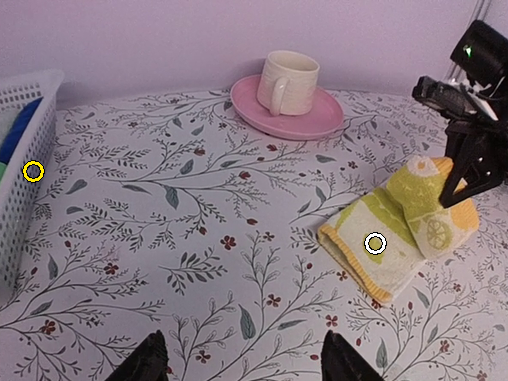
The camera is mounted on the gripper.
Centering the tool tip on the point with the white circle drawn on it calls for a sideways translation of 15.6 centimeters right.
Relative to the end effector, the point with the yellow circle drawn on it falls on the left.
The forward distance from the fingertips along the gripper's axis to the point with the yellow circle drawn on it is 21.0 centimeters.
